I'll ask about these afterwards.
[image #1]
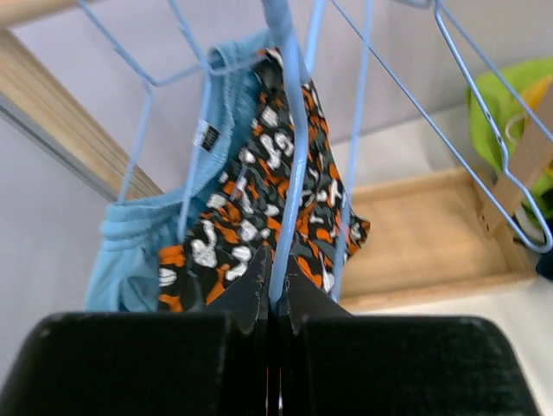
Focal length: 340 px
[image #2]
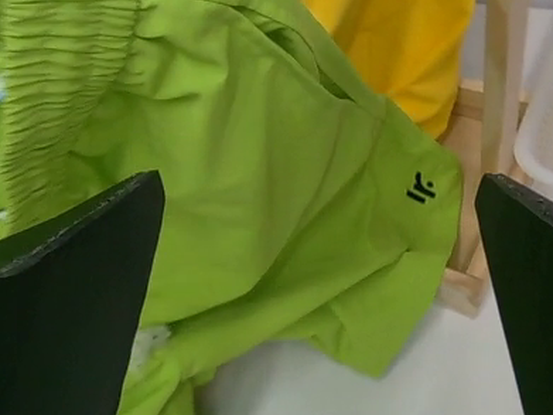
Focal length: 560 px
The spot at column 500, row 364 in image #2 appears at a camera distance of 19.1 in.
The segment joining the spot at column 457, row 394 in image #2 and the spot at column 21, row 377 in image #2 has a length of 18.3 in.
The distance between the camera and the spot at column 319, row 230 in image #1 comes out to 20.5 in.
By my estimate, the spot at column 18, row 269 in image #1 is 20.4 in from the camera.
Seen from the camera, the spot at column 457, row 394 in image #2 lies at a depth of 19.0 in.
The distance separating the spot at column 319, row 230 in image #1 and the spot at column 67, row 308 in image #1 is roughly 18.2 in.
